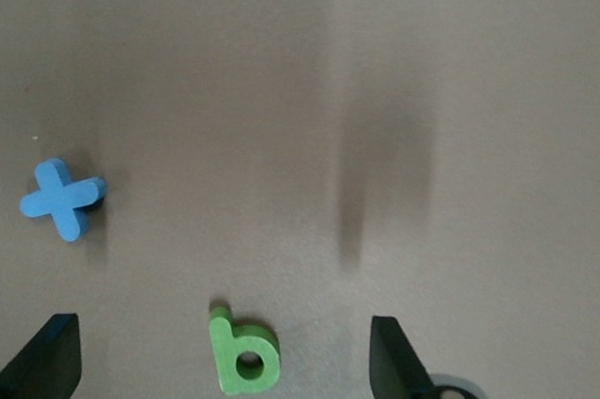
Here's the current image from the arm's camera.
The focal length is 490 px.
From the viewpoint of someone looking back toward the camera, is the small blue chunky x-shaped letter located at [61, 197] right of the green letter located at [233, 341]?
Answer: yes
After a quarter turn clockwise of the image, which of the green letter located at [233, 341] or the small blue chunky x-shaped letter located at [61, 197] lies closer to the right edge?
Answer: the small blue chunky x-shaped letter
